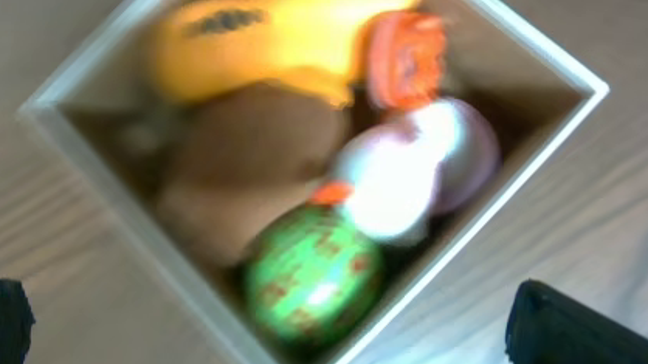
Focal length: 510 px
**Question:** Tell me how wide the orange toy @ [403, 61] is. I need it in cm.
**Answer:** 4.2

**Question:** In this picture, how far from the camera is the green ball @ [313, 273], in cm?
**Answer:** 22.9

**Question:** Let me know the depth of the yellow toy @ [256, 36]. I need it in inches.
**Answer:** 10.3

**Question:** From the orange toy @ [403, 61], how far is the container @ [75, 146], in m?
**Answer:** 0.170

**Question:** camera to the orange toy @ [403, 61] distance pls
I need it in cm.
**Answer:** 26.0

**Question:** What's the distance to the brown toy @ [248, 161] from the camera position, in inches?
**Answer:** 9.8

